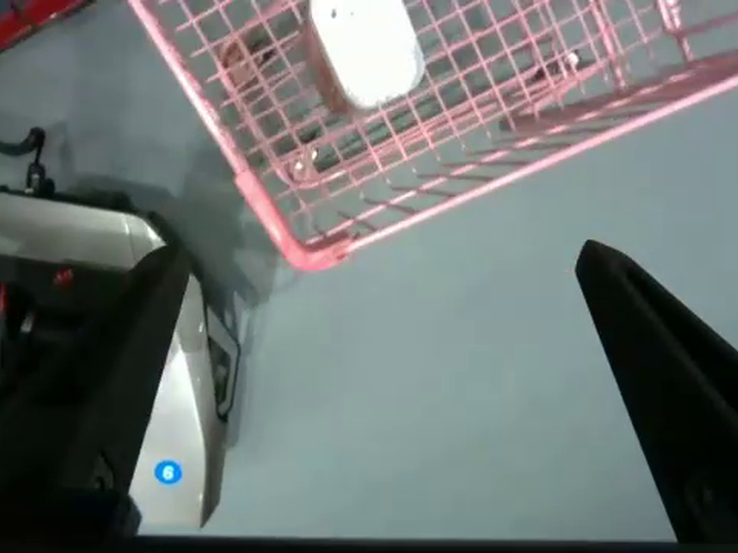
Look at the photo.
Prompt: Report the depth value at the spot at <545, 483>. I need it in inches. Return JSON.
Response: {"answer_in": 50.9}

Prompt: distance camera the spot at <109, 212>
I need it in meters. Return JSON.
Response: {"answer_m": 0.789}

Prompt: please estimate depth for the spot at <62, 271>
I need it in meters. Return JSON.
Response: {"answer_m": 0.795}

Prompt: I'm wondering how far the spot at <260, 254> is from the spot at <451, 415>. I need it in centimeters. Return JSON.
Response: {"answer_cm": 57.9}

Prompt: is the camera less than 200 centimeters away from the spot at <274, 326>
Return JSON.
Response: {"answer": true}

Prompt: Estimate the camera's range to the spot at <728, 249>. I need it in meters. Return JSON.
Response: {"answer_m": 1.163}

